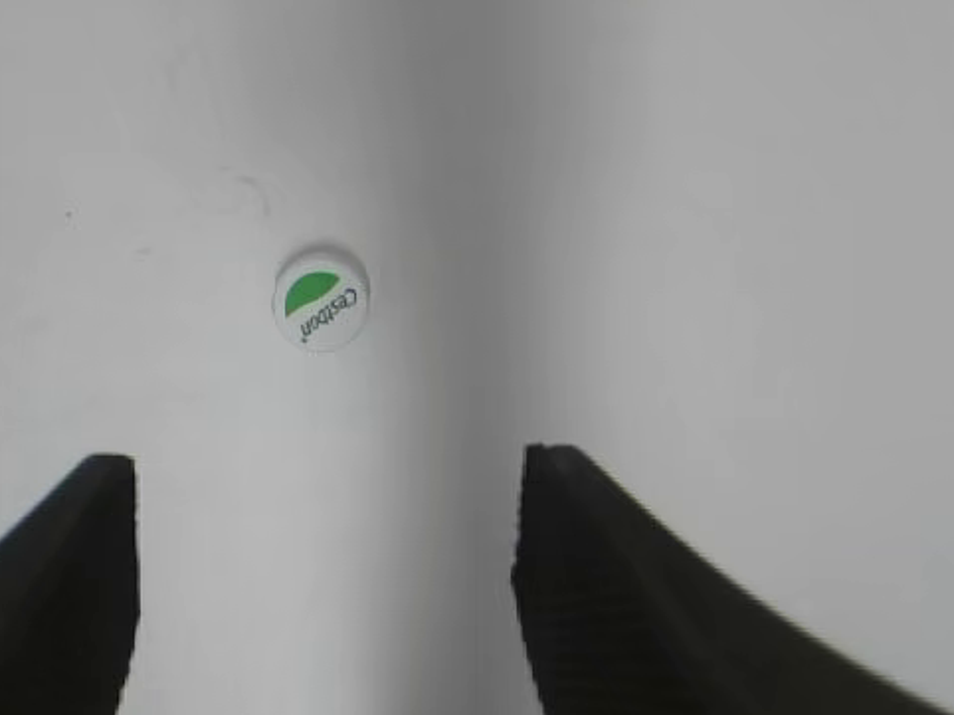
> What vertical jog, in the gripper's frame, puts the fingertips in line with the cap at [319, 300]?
4.5 centimeters down.
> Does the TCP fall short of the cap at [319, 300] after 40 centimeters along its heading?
No.
